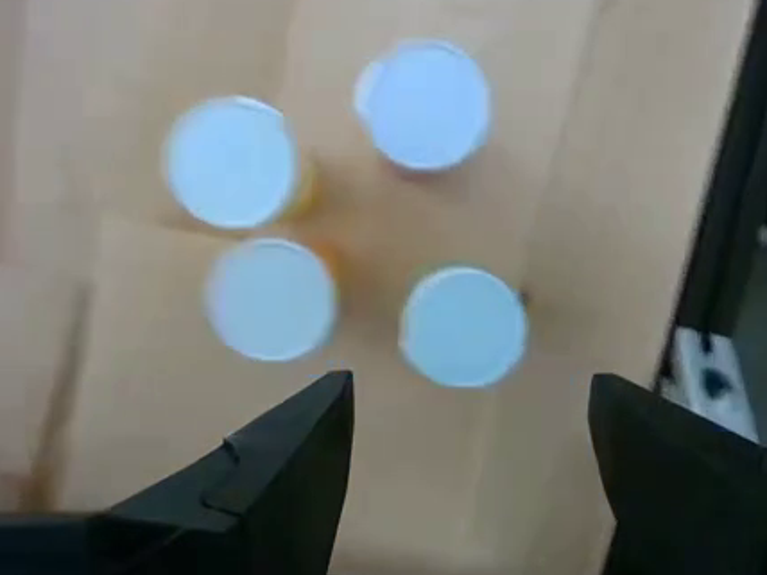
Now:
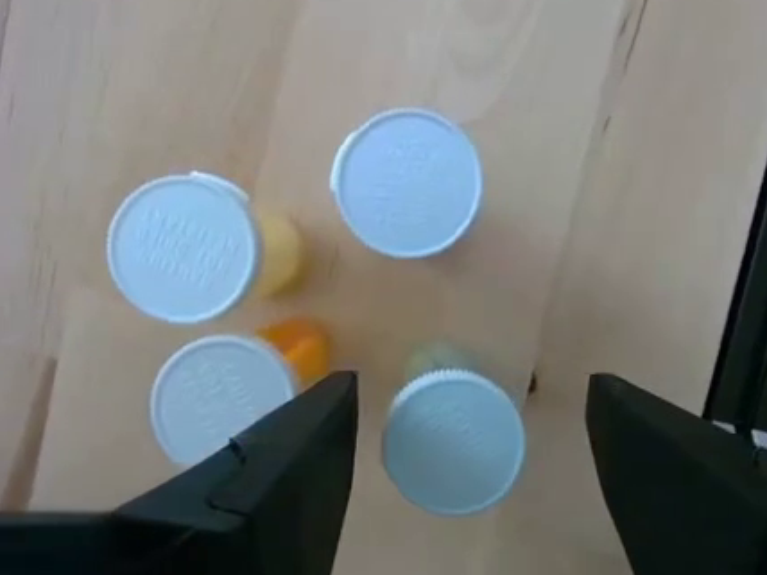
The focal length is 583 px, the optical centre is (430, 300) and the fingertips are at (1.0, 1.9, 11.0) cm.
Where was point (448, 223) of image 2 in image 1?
[460, 141]
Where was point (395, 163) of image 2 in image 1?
[417, 86]
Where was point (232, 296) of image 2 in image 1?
[276, 204]
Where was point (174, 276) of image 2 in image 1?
[226, 187]
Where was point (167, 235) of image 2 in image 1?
[218, 150]
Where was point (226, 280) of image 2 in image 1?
[270, 190]
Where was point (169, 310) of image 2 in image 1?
[222, 216]
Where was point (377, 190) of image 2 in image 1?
[401, 110]
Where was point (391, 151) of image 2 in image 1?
[414, 76]
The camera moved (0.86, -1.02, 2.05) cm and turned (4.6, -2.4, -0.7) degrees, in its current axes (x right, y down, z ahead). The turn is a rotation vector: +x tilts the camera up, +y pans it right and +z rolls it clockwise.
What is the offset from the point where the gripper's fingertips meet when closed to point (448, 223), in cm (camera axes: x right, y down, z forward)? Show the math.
In image 1: (460, 141)
Lens distortion: small
With the camera's turn undone = (460, 141) rotated by (-4.6, 2.4, 0.7) degrees = (485, 190)
Disparity in x = 485 - 448 = 37 px
Pixels from centre = 485 - 430 = 55 px
Depth = (focal length × move right - pixels from centre × move ahead) / disparity = (583 × 0.86 - 55 × 2.05) / 37 = (501.38 - 112.75) / 37 = 388.63 / 37 = 10.5 cm
Right of the camera = (x - centre x) × depth / focal length = (448 - 430) × 10.5 / 583 = 0.3 cm
Down from the camera = (y - centre y) × depth / focal length = (223 - 300) × 10.5 / 583 = -1.4 cm
Offset = (right, down, depth) - fingertips = (0.3, -1.4, 10.5) - (1.0, 1.9, 11.0) = (-0.7, -3.3, -0.5) cm
Between the fingers? no
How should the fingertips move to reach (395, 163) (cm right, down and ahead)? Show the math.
In image 1: (417, 86)
Lens distortion: small
With the camera's turn undone = (417, 86) rotated by (-4.6, 2.4, 0.7) degrees = (444, 138)
Disparity in x = 444 - 395 = 49 px
Pixels from centre = 444 - 430 = 14 px
Depth = (focal length × move right - pixels from centre × move ahead) / disparity = (583 × 0.86 - 14 × 2.05) / 49 = (501.38 - 28.7) / 49 = 472.68 / 49 = 9.6 cm
Right of the camera = (x - centre x) × depth / focal length = (395 - 430) × 9.6 / 583 = -0.6 cm
Down from the camera = (y - centre y) × depth / focal length = (163 - 300) × 9.6 / 583 = -2.3 cm
Offset = (right, down, depth) - fingertips = (-0.6, -2.3, 9.6) - (1.0, 1.9, 11.0) = (-1.6, -4.2, -1.4) cm
Between the fingers? no
